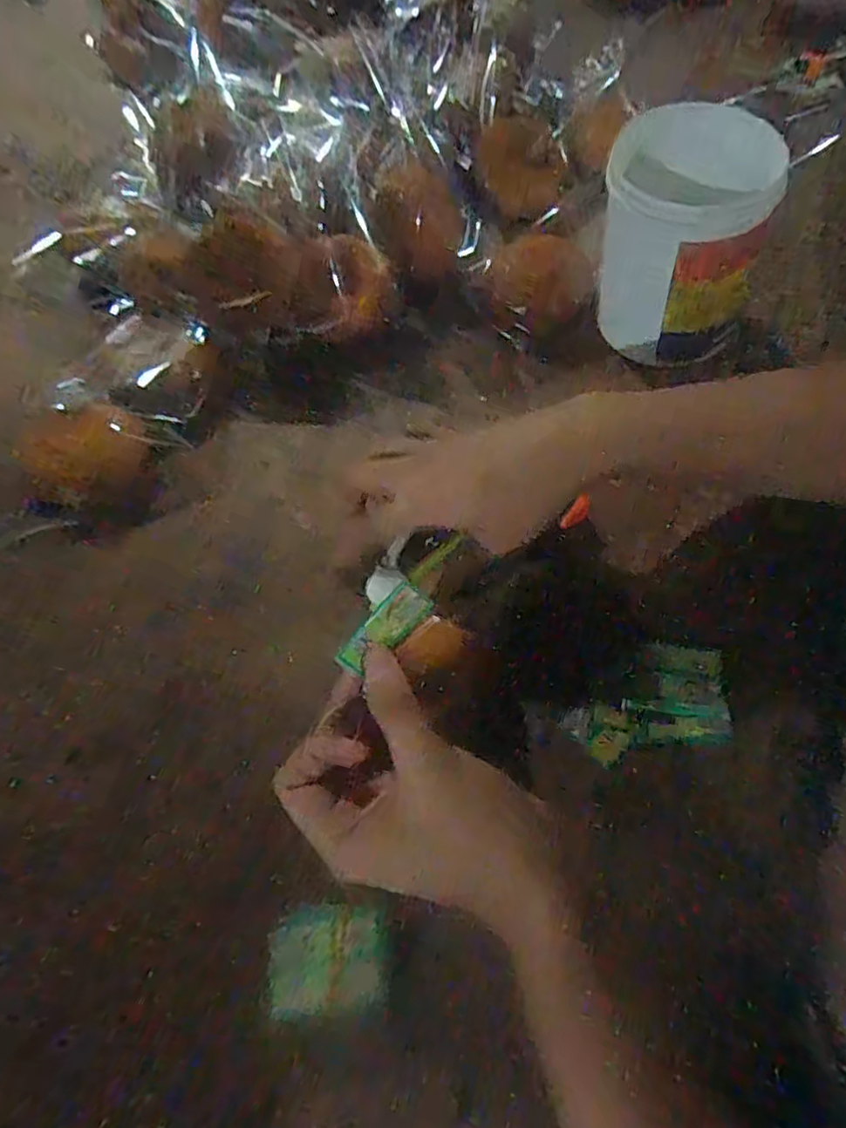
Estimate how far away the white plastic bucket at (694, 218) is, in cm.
42.0
